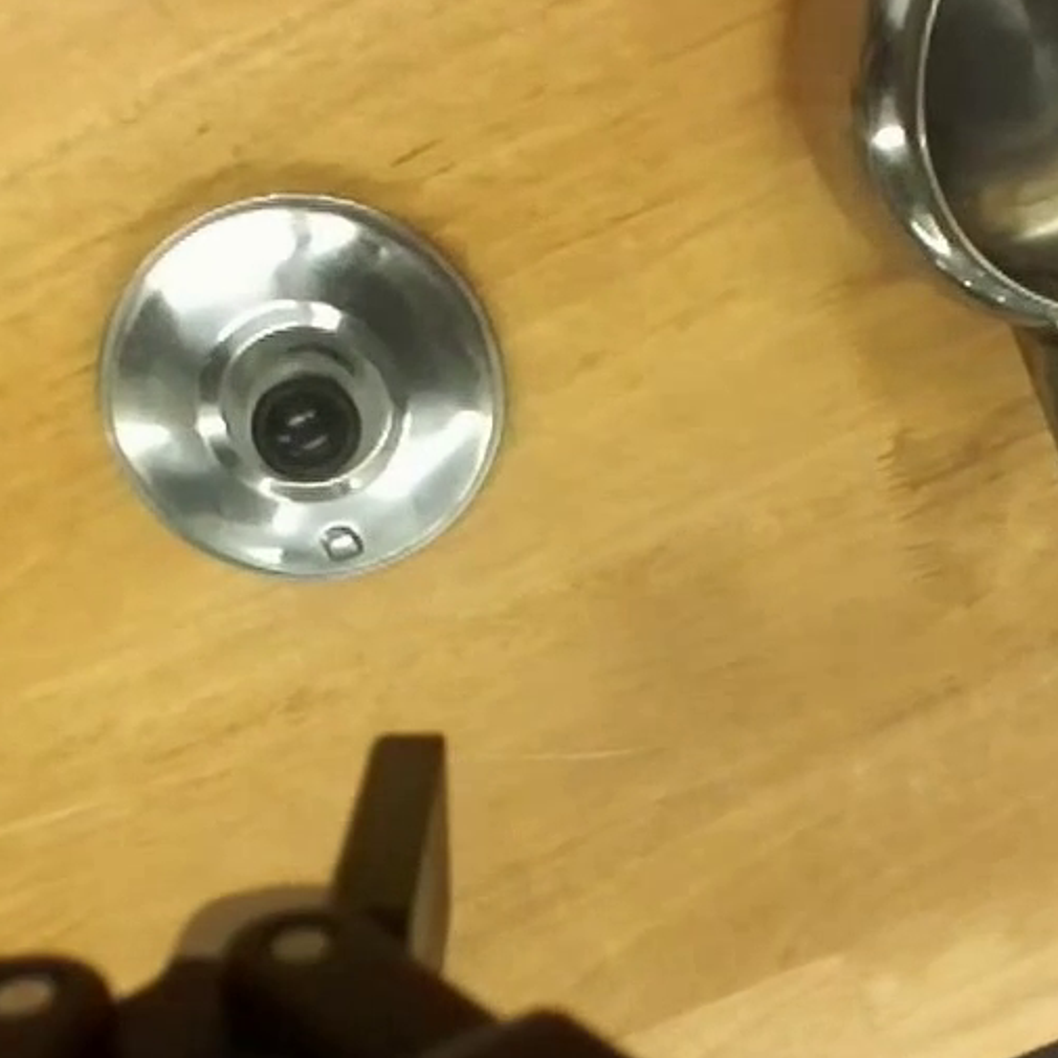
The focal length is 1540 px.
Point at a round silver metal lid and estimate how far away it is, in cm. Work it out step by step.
Pixel: (296, 373)
Endpoints: (169, 239), (435, 538)
Apparent size = √((435 − 169)² + (538 − 239)²) = 400 px
Real size ≈ 9.4 cm
Depth = focal length × real size / apparent size = 1540 × 9.4 / 400 = 36.2 cm
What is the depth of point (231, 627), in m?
0.403
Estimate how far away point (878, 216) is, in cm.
32.9
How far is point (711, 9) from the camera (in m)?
0.352
